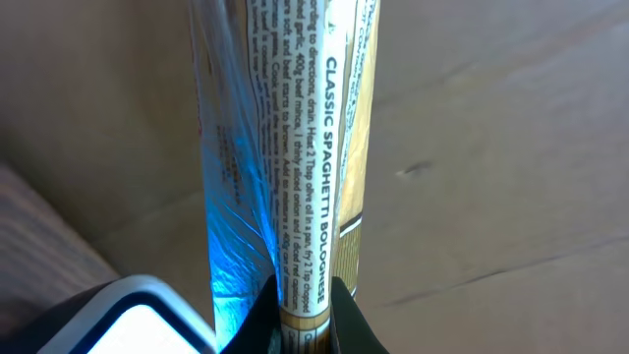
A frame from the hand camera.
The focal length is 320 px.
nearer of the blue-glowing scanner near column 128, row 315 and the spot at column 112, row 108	The blue-glowing scanner near column 128, row 315
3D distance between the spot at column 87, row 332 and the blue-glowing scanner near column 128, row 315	16 mm
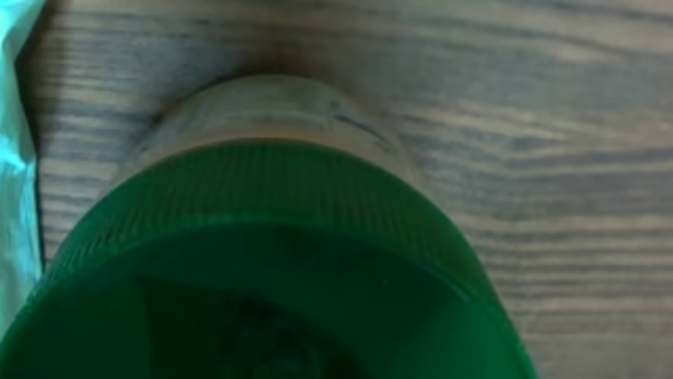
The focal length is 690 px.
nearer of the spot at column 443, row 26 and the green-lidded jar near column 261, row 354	The green-lidded jar near column 261, row 354
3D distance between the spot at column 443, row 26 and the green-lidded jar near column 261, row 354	99 mm
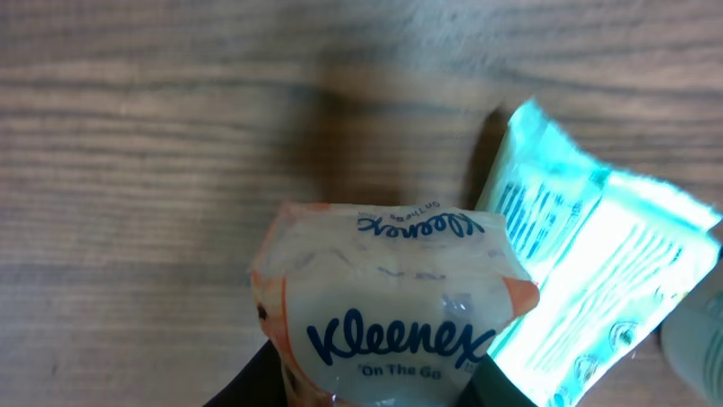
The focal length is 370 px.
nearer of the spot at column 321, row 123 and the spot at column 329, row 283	The spot at column 329, row 283
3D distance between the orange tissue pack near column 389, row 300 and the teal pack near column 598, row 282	82 mm
